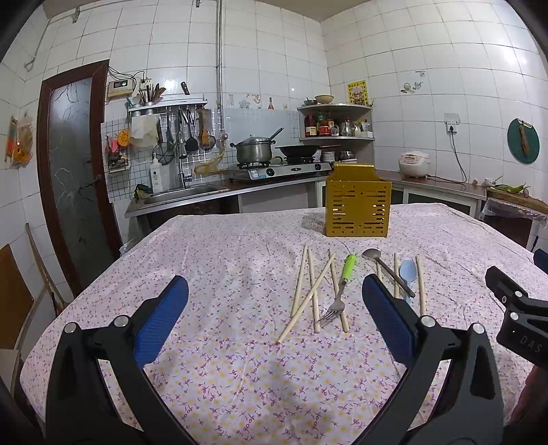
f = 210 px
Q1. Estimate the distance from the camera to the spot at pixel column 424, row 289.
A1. Around 25 cm.

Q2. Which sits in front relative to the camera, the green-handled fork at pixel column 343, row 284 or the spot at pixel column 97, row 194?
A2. The green-handled fork at pixel column 343, row 284.

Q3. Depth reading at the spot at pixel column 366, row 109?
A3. Around 175 cm.

